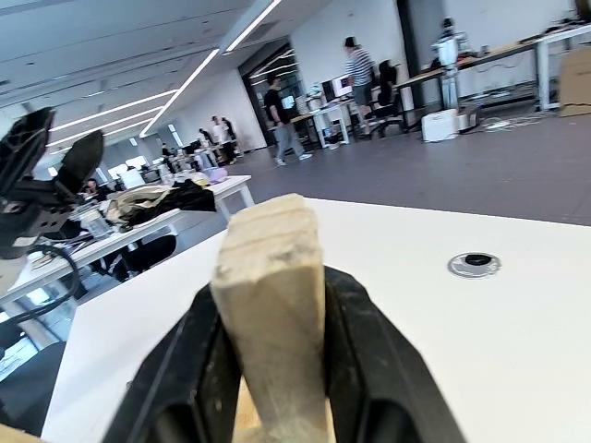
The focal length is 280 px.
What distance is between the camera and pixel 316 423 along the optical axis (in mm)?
83

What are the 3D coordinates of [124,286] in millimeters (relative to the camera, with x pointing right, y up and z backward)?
(-450, -108, -765)

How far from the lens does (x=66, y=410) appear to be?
1.347 ft

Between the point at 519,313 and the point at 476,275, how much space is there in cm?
6.6

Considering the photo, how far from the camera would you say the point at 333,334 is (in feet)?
0.217

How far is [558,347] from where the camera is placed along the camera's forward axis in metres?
0.235

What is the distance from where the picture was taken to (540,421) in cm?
19.8

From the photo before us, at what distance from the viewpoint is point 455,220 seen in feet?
1.436

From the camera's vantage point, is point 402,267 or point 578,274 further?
point 402,267

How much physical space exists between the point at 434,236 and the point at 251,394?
418 mm

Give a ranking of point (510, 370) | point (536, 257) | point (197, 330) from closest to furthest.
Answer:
point (197, 330)
point (510, 370)
point (536, 257)

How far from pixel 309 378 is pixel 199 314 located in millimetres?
33

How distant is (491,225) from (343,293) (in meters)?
0.423

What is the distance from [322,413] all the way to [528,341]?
10.52 inches

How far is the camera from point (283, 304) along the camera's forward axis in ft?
0.206

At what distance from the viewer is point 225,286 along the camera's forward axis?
0.060 meters

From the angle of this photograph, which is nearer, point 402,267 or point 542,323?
point 542,323

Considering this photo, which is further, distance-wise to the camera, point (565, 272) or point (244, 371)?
point (565, 272)

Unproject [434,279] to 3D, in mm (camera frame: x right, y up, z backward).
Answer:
(181, -41, -352)

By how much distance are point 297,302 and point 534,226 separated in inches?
17.09

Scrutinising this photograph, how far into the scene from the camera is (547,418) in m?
0.197

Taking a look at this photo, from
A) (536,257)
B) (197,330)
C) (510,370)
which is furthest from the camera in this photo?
(536,257)

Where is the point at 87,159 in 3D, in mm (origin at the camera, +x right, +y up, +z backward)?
(-184, 80, -256)
